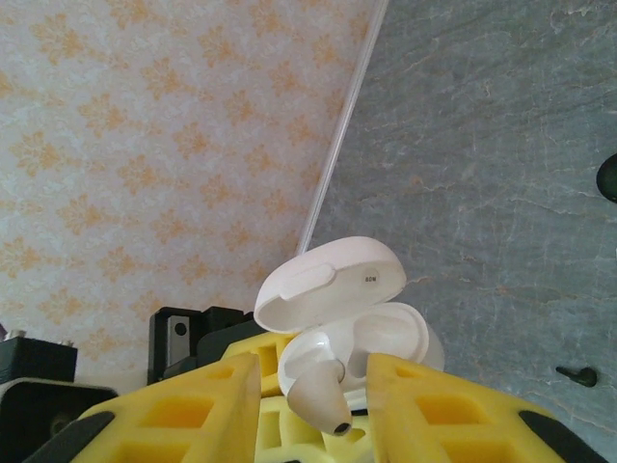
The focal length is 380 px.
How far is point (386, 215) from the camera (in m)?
0.55
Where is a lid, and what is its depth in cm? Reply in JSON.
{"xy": [345, 275], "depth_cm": 10.0}
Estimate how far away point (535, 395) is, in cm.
37.1
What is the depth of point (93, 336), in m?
0.59
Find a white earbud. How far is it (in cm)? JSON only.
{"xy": [315, 399], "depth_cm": 9.0}
